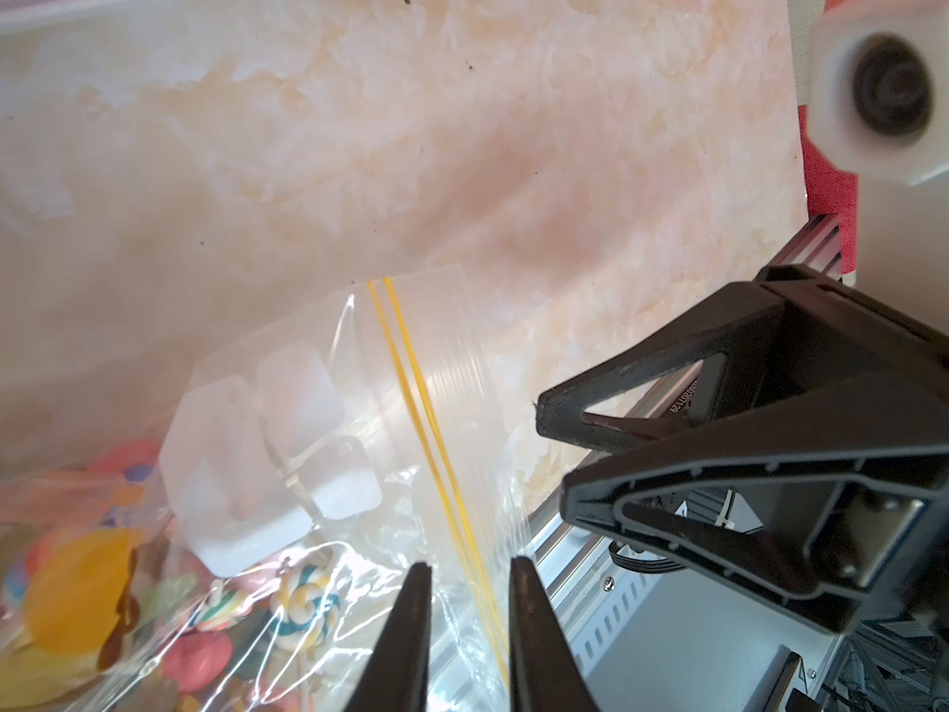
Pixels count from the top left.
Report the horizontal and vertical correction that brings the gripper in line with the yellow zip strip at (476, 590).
0.004 meters right, 0.020 meters down
